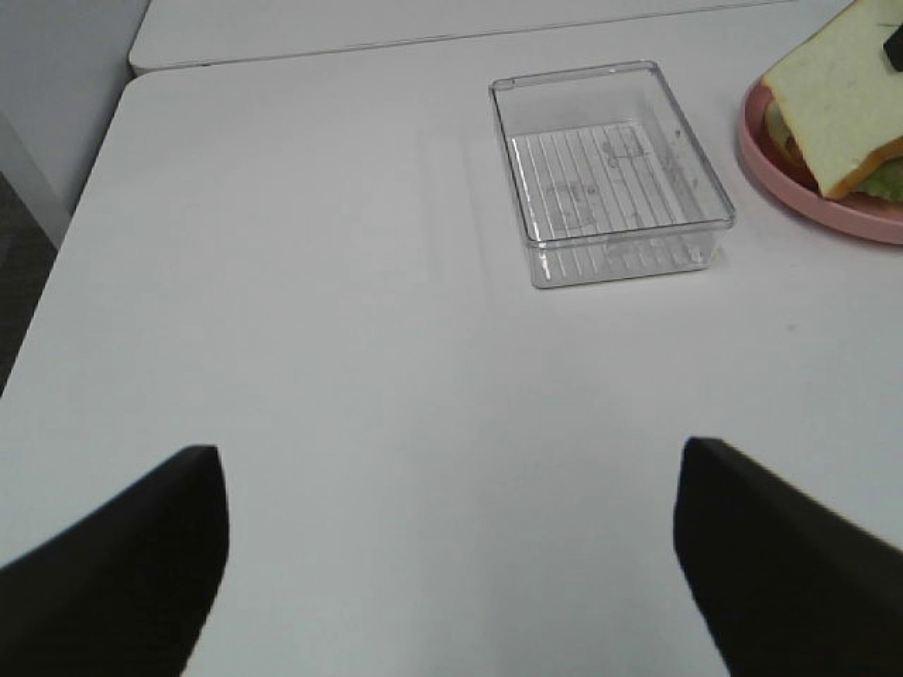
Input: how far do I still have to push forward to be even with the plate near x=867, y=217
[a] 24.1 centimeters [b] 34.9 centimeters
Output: [b] 34.9 centimeters
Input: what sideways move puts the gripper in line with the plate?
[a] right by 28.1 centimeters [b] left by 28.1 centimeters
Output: [a] right by 28.1 centimeters
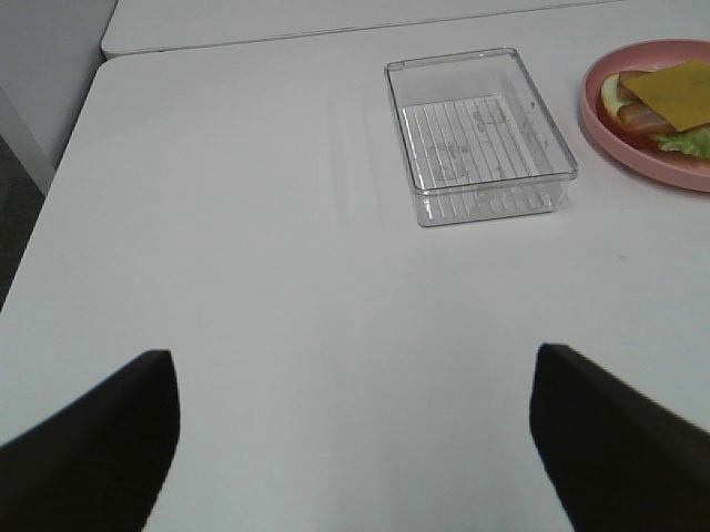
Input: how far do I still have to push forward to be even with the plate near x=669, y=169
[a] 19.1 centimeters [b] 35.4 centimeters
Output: [b] 35.4 centimeters
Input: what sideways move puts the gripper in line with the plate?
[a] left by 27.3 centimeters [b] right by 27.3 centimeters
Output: [b] right by 27.3 centimeters
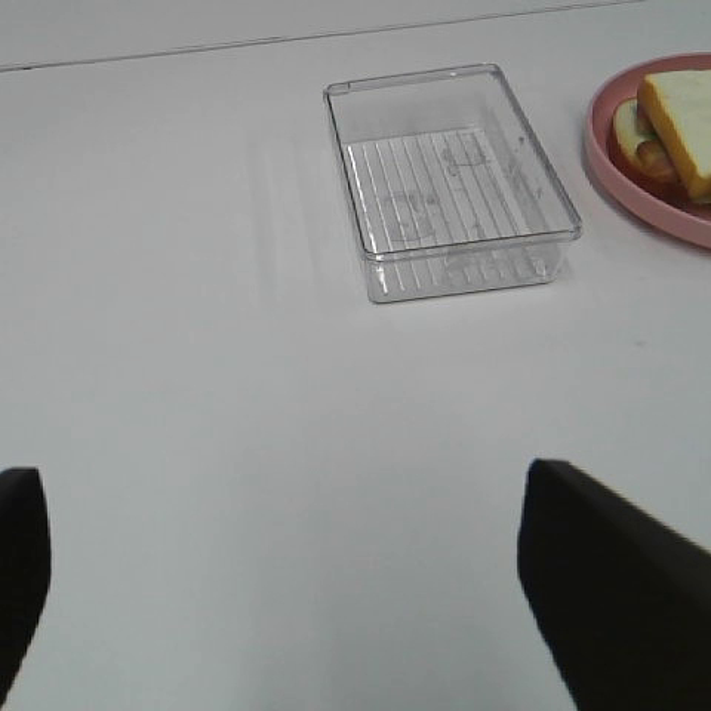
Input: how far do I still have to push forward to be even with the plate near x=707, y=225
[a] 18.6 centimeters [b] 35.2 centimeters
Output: [b] 35.2 centimeters
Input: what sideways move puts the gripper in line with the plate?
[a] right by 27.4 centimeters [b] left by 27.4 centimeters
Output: [a] right by 27.4 centimeters
